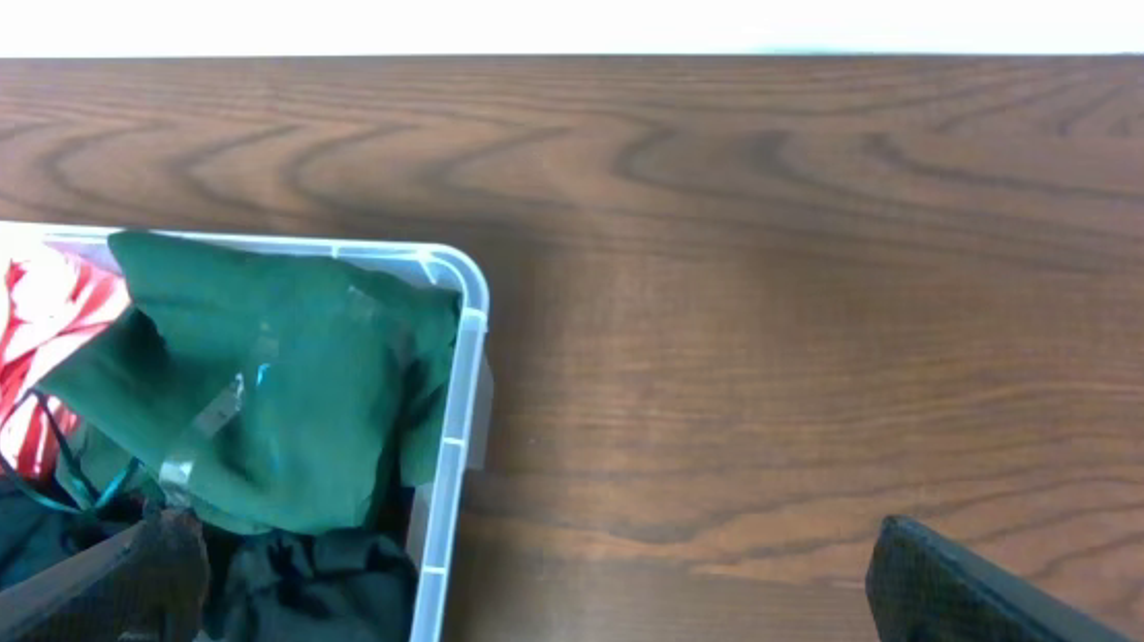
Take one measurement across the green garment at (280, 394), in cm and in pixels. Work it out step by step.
Real size ≈ 17.4 cm
Opposite edges: (64, 362), (439, 418)
Size in the image = √((439 − 64)² + (418 − 362)²) = 379 px
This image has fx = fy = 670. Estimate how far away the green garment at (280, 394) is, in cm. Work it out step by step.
Distance from the camera = focal length × real size / size in the image = 670 × 17.4 / 379 = 30.8 cm
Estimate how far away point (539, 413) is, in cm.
41.4
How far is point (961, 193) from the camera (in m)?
0.427
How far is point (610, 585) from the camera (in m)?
0.378
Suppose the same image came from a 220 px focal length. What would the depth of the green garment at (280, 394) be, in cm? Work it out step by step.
Distance from the camera = focal length × real size / size in the image = 220 × 17.4 / 379 = 10.1 cm
